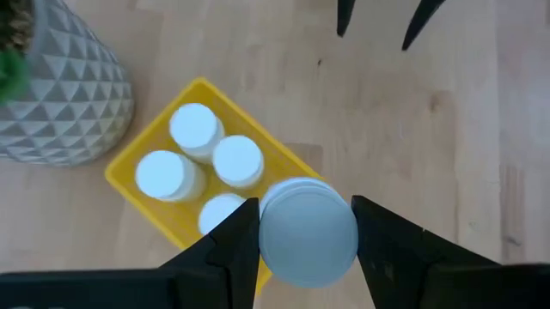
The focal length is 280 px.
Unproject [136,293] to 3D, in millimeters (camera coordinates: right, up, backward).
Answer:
(-18, -17, -35)

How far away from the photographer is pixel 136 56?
0.298m

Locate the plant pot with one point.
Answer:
[59,94]

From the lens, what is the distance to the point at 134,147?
0.224m

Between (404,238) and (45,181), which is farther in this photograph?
(45,181)

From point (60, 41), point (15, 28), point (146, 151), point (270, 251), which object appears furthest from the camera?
point (146, 151)

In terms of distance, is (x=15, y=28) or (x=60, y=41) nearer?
(x=15, y=28)

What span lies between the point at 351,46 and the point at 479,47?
6.09 inches

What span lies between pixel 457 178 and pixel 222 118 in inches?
9.93

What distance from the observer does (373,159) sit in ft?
0.963

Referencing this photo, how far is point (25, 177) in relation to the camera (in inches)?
10.64

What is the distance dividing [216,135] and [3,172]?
23.3 centimetres

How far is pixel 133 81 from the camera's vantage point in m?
0.291

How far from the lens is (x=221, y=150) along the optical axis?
20.7 cm

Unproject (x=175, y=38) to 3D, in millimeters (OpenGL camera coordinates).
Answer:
(-113, 133, -307)

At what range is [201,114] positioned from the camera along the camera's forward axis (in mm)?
212

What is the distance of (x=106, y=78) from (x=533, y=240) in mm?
429

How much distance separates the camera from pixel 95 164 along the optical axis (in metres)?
0.276
